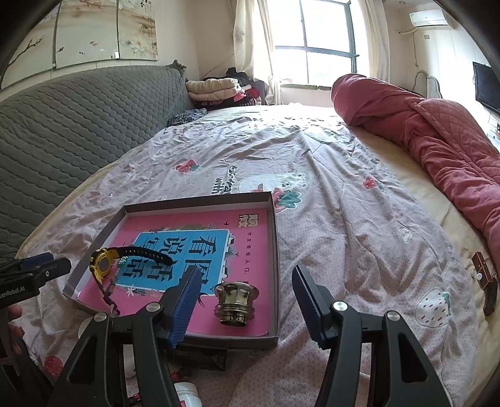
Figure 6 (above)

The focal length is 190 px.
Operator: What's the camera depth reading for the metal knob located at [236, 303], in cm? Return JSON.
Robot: {"result_cm": 15.1}
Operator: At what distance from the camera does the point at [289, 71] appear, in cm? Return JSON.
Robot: {"result_cm": 248.4}
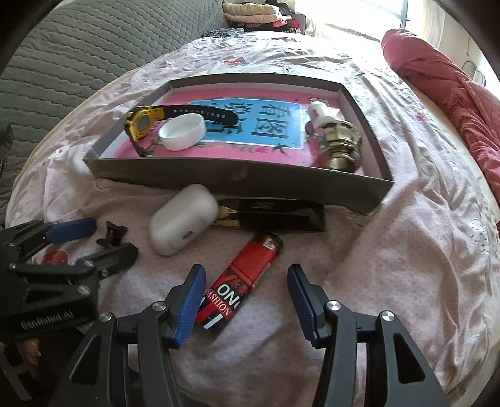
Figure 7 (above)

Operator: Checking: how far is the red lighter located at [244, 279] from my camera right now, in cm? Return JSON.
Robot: {"result_cm": 11.3}
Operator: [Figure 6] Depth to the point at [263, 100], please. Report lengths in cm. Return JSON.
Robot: {"result_cm": 214.5}
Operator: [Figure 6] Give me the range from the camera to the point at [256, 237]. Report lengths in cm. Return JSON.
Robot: {"result_cm": 26.5}
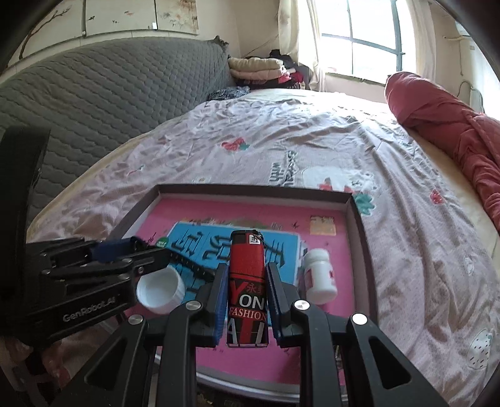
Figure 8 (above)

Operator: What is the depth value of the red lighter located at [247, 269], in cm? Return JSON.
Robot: {"result_cm": 11.3}
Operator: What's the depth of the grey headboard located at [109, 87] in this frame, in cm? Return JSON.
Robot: {"result_cm": 49.0}
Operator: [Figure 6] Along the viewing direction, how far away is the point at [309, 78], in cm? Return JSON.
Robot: {"result_cm": 251.9}
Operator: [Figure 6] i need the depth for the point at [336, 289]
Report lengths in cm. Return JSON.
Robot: {"result_cm": 17.6}
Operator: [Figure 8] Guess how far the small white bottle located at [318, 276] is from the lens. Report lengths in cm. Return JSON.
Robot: {"result_cm": 14.7}
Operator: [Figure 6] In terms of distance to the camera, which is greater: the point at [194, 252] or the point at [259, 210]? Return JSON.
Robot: {"result": "point at [259, 210]"}
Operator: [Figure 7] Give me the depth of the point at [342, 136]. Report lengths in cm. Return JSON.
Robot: {"result_cm": 12.1}
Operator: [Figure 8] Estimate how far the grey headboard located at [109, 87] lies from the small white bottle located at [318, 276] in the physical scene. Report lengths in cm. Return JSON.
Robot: {"result_cm": 92.2}
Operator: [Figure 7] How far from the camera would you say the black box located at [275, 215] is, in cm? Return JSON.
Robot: {"result_cm": 13.0}
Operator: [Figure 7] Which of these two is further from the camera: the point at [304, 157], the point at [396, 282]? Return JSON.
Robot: {"result": "point at [304, 157]"}
